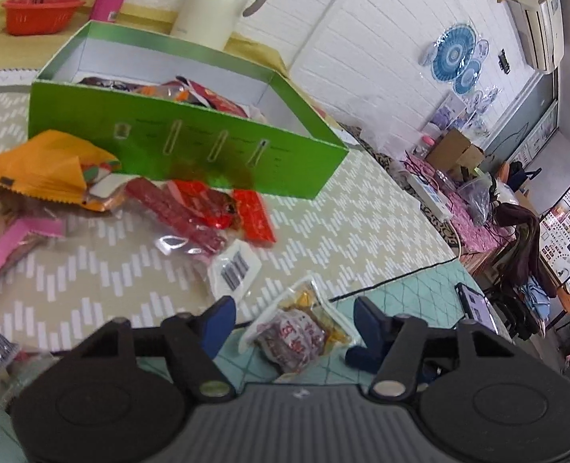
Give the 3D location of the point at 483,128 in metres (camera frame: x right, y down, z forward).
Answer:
(1.328, -0.701, 1.595)

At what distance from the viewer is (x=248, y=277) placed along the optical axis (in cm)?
19.4

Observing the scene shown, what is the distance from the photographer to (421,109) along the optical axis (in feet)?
3.876

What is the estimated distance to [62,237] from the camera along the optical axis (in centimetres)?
14.1

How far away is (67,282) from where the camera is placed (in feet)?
0.418

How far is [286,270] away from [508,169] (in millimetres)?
3024

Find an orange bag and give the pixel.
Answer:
(42, 168)

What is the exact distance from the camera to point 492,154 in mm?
1992

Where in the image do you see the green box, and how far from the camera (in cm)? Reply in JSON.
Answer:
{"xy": [198, 146], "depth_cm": 20.7}

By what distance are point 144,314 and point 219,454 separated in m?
0.120

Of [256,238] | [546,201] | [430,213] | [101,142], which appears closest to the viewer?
[101,142]

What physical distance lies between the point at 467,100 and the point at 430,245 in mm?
1374

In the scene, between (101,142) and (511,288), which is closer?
(101,142)

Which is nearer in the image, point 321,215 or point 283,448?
point 283,448

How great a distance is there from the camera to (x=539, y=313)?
1096 mm

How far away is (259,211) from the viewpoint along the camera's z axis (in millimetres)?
246

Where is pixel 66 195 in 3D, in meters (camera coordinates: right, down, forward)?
(-0.106, -0.017, 0.115)

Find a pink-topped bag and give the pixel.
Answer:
(2, 248)

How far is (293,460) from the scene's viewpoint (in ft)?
0.131

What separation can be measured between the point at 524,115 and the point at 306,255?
2.671 m
